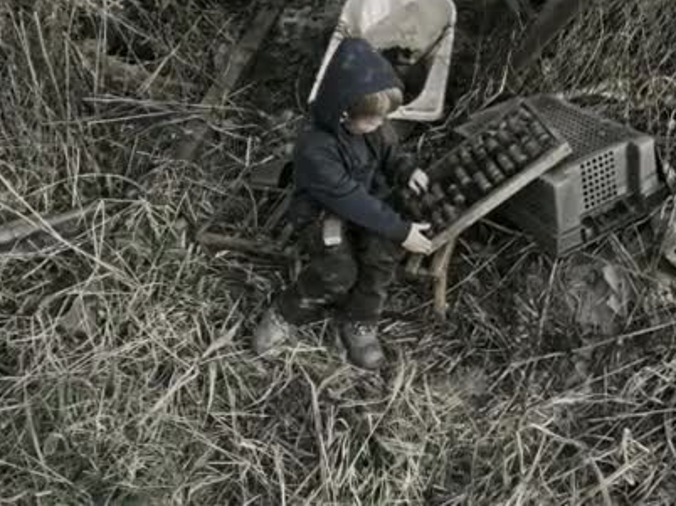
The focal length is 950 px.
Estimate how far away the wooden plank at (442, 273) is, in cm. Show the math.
Edge pixels: (449, 241), (440, 318)
Real span ≈ 26.8 cm
Apparent span = √((449 - 440)² + (318 - 241)²) = 78 px
Distance from the camera = focal length × real span / apparent span = 950 × 26.8 / 78 = 326.4 cm
